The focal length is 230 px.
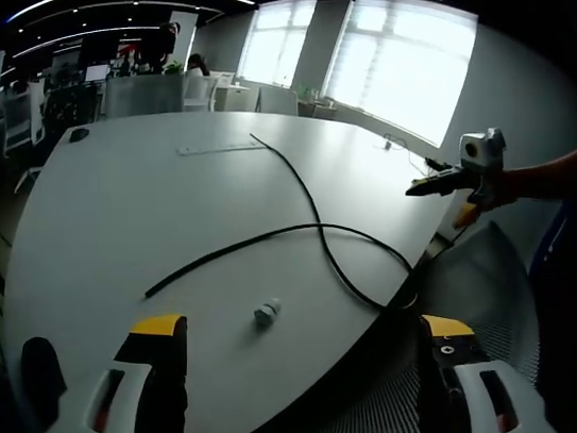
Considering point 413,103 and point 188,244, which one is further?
point 413,103

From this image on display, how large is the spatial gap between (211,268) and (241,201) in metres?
0.178

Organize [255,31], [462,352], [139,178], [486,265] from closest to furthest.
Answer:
1. [462,352]
2. [486,265]
3. [139,178]
4. [255,31]

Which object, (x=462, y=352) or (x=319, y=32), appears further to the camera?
(x=319, y=32)

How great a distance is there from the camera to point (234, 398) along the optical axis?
0.151 meters

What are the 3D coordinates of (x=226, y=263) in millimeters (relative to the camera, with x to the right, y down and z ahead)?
(-83, 62, 290)

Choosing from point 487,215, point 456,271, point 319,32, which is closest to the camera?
point 456,271

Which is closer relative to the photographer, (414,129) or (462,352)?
(462,352)

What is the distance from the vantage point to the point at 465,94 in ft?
4.758

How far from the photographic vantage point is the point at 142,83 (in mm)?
811

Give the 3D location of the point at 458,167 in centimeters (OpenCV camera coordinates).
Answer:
(31.1, -9.2, 32.1)

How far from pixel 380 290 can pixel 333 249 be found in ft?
0.349

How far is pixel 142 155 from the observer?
497 mm

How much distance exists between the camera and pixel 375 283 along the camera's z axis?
321 mm

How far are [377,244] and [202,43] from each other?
24.755 feet

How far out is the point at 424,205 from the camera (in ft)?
2.195

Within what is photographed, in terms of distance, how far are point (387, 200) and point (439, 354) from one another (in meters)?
0.605

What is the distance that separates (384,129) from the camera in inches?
91.32

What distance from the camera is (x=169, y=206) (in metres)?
0.357

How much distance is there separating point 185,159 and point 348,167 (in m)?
0.541

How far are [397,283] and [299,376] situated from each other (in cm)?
23.0

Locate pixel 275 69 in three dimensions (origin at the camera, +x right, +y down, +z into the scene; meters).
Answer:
(-0.265, -2.631, 3.423)

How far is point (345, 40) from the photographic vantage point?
2355mm
